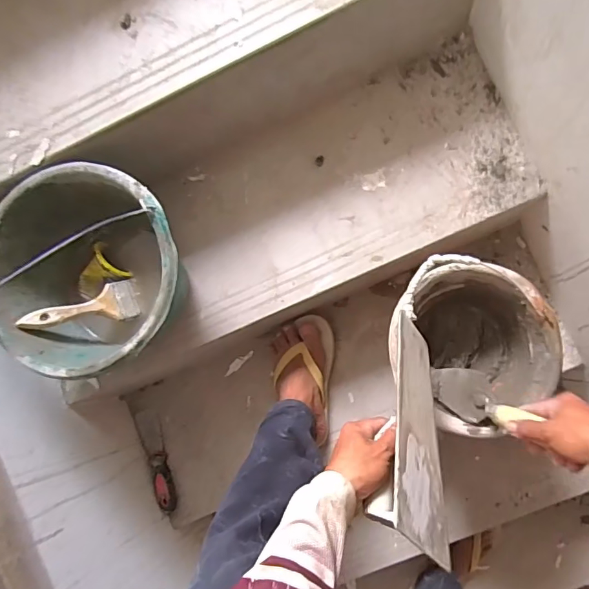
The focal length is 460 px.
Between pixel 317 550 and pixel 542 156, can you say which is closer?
pixel 317 550

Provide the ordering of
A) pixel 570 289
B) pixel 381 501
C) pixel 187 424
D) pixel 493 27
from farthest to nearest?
pixel 187 424 > pixel 570 289 > pixel 493 27 > pixel 381 501

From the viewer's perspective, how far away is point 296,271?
0.741m

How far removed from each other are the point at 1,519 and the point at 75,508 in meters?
0.129

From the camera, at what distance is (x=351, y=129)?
0.744 m

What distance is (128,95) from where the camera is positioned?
0.638 m

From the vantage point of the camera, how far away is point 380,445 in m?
0.478

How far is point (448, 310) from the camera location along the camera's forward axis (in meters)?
0.814

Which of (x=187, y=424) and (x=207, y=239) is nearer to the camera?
(x=207, y=239)

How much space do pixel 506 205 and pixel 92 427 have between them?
2.493 ft

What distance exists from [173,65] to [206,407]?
60.2 cm

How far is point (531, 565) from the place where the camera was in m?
1.072

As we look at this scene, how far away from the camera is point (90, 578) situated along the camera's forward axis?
665 mm

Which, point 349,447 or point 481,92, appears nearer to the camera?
point 349,447

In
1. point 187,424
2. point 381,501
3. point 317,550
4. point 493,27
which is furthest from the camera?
point 187,424

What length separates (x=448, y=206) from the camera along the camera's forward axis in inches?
27.71

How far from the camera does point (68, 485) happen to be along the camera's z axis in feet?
2.311

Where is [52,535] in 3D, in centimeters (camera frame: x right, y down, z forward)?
(-33.3, 33.4, 64.2)

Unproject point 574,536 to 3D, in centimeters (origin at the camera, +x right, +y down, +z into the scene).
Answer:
(68.1, 58.7, 104.9)

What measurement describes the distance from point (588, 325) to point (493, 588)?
78.3cm

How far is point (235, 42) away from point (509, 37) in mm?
361

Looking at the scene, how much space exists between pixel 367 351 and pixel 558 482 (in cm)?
49.8

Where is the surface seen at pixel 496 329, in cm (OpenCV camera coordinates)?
(35.5, 6.2, 79.0)
